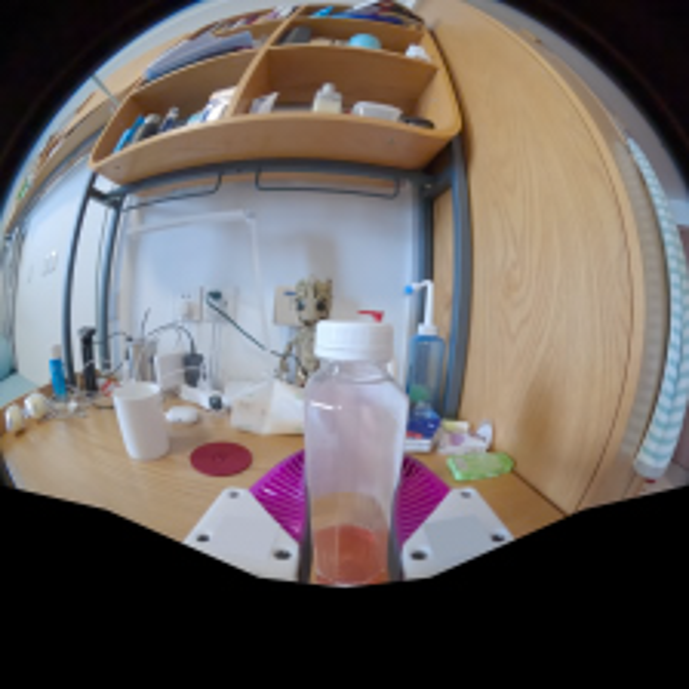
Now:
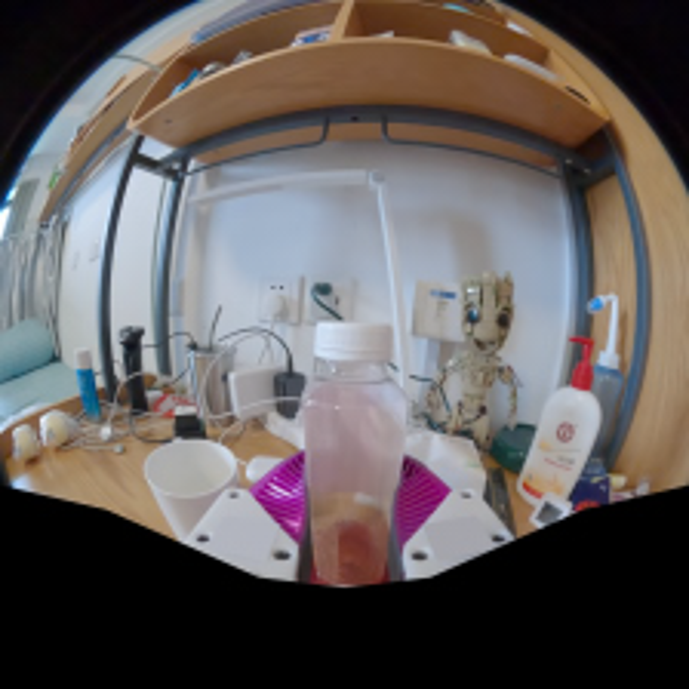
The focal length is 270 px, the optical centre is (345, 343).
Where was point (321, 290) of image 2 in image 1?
[213, 296]
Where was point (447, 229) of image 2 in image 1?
[303, 246]
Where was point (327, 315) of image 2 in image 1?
[217, 314]
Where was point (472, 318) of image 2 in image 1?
[301, 307]
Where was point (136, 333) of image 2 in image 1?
[90, 332]
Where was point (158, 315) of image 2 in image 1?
[101, 320]
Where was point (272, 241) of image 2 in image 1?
[182, 261]
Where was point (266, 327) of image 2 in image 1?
[178, 324]
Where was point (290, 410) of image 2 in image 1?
[192, 378]
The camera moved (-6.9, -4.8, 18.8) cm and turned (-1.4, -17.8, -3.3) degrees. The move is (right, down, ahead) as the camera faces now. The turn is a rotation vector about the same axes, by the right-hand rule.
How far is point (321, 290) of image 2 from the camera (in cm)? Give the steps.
Same point in image 1: (213, 296)
Lens distortion: too large to triangulate
Estimated depth ~ 43.8 cm
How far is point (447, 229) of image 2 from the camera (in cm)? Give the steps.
Same point in image 1: (303, 246)
Lens distortion: too large to triangulate
Estimated depth ~ 39.5 cm
